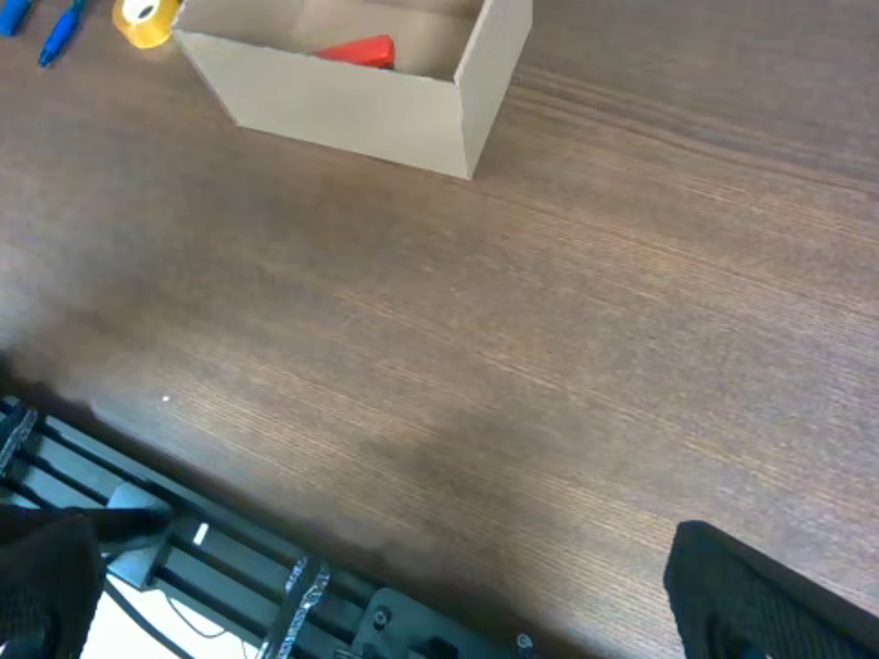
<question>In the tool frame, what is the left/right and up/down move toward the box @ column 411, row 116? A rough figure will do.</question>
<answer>Right 0.01 metres, up 0.04 metres</answer>
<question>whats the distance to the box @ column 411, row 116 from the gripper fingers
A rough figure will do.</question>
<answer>Approx. 0.32 metres</answer>
